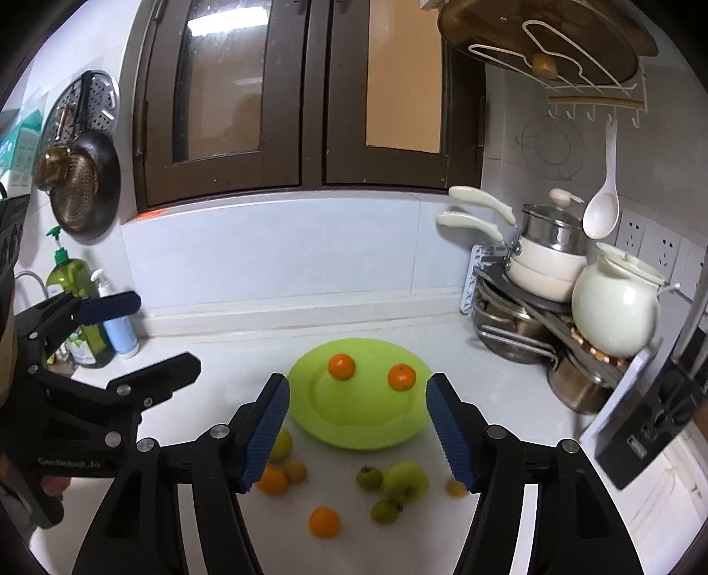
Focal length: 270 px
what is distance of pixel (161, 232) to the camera 0.396 meters
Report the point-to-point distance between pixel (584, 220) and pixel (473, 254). 0.243 meters
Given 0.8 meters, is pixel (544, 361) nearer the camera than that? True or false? true
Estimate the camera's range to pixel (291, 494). 0.244 meters
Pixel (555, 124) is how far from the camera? 0.341 meters
